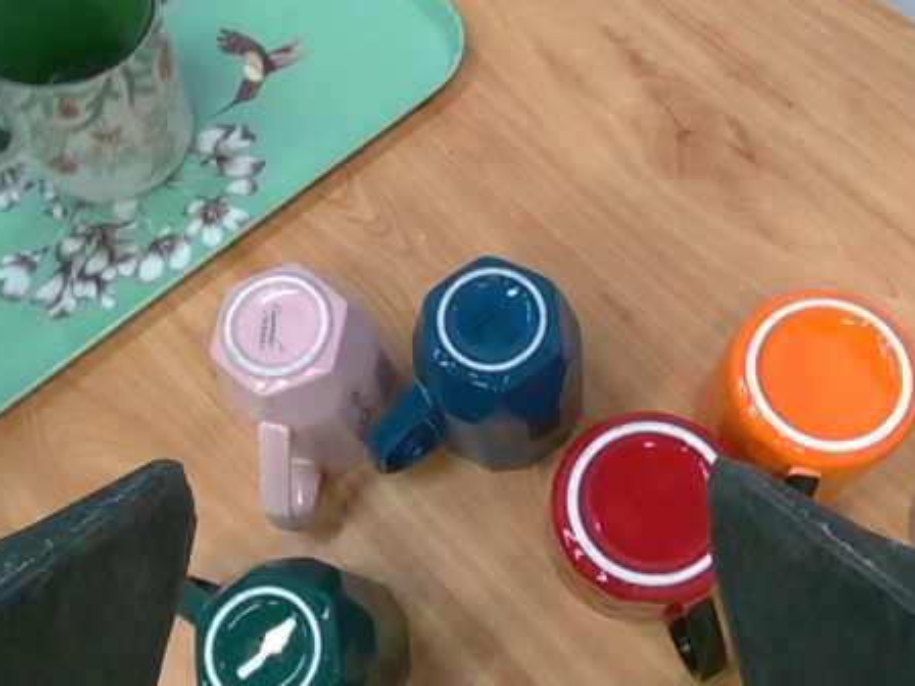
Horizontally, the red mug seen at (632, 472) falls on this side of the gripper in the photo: right
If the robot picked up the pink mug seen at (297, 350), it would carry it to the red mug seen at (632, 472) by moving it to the right in the frame.
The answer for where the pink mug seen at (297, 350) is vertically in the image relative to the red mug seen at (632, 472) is up.
